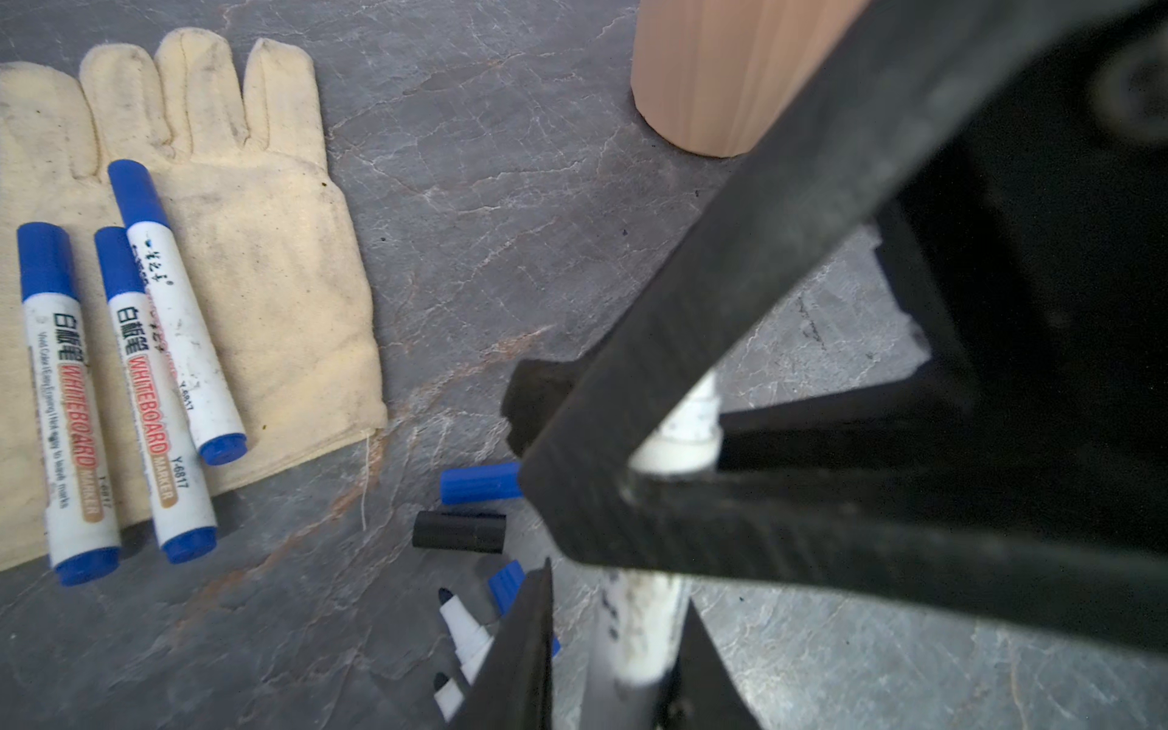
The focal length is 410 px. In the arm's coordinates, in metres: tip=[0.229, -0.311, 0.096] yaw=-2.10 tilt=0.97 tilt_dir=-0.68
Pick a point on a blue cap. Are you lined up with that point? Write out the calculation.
Blue cap: at (480, 482)
Going straight down, the gripper lands at: (546, 596)
Error right in the picture: about -0.029 m
Error up in the picture: about 0.038 m
Picture right, in the arm's axes = (cos(yaw), sin(yaw)) = (cos(-2.10), sin(-2.10)) = (-0.505, -0.863)
Picture up, in the arm's axes = (-sin(yaw), cos(yaw)) = (0.863, -0.505)
Move = error right * picture right + error up * picture up = -0.029 * (-0.505, -0.863) + 0.038 * (0.863, -0.505) = (0.047, 0.006) m
Goal = tip + move = (0.229, -0.311) + (0.047, 0.006) = (0.276, -0.305) m
Distance to move = sqrt(0.047^2 + 0.006^2) = 0.047 m
Lined up (within 0.02 m)? 0.047 >= 0.02, so no
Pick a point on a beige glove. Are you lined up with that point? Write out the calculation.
Beige glove: at (233, 156)
Going straight down, the gripper lands at: (546, 596)
Error right in the picture: about -0.168 m
Error up in the picture: about 0.186 m
Picture right, in the arm's axes = (cos(yaw), sin(yaw)) = (cos(-2.10), sin(-2.10)) = (-0.505, -0.863)
Picture up, in the arm's axes = (-sin(yaw), cos(yaw)) = (0.863, -0.505)
Move = error right * picture right + error up * picture up = -0.168 * (-0.505, -0.863) + 0.186 * (0.863, -0.505) = (0.245, 0.051) m
Goal = tip + move = (0.229, -0.311) + (0.245, 0.051) = (0.474, -0.260) m
Distance to move = sqrt(0.245^2 + 0.051^2) = 0.250 m
Lined up (within 0.02 m)? 0.250 >= 0.02, so no
